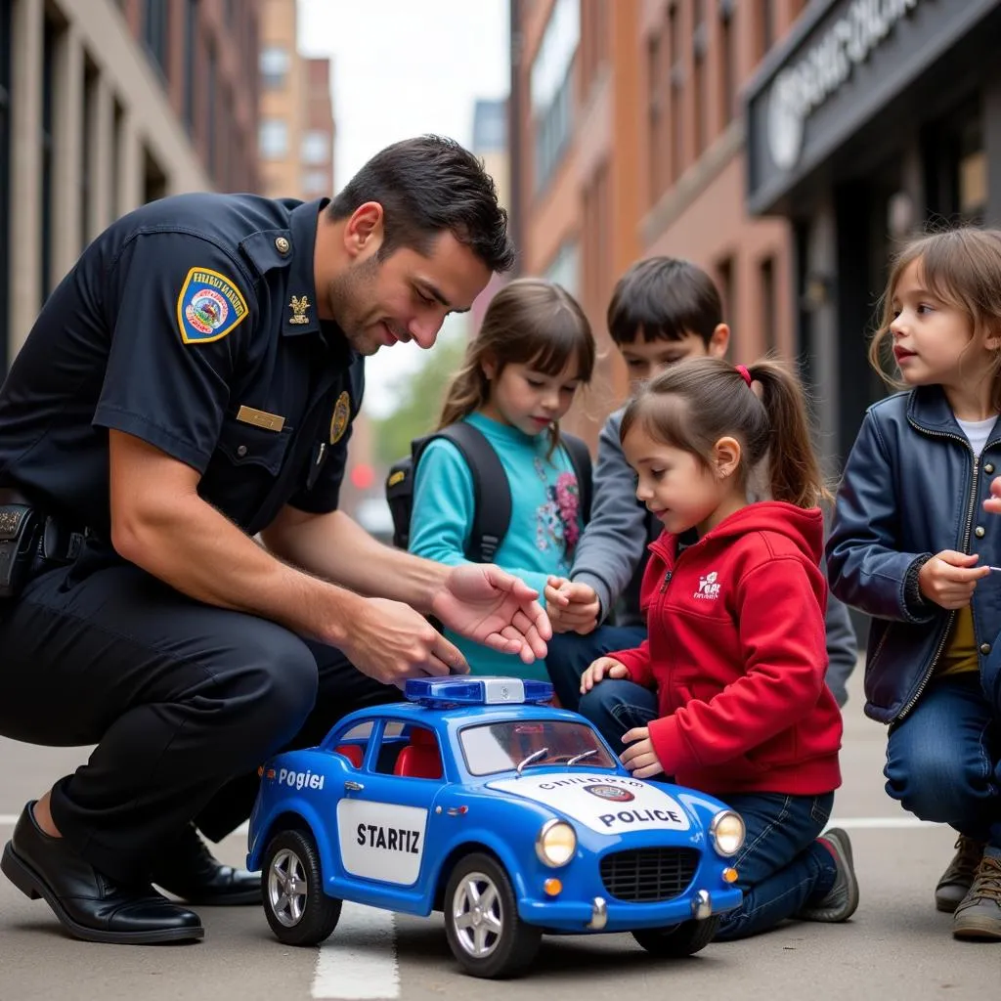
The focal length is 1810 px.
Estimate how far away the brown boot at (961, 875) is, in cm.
480.1
